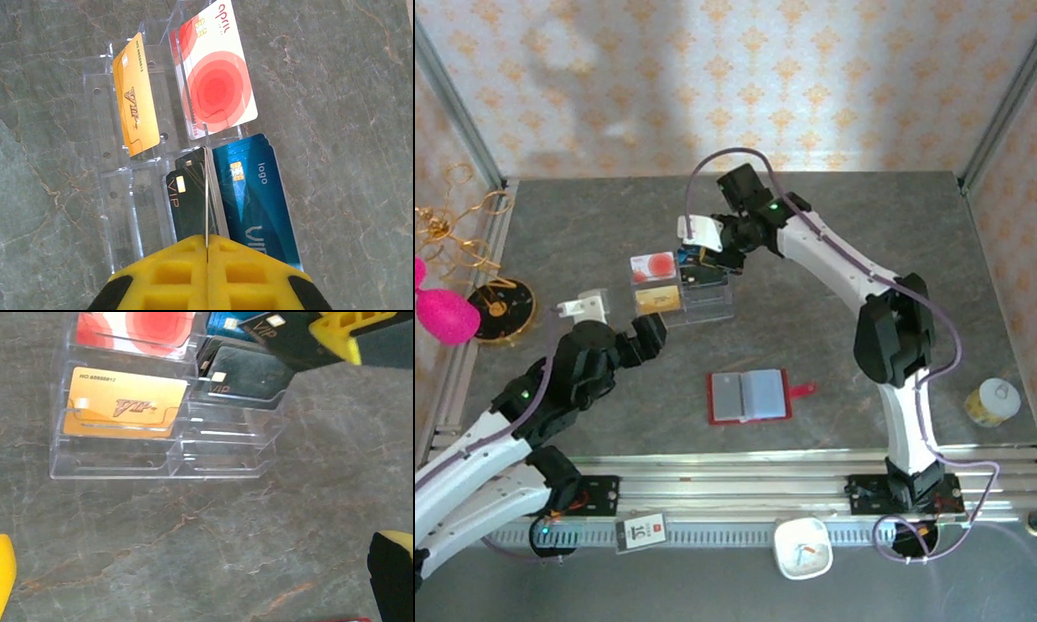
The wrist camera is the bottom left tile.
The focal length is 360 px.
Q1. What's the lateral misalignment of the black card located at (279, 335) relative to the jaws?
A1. 6.4 cm right.

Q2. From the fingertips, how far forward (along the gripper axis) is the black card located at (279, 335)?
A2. 19.0 cm.

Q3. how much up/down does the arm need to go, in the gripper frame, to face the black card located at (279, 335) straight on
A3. 1.2 cm up.

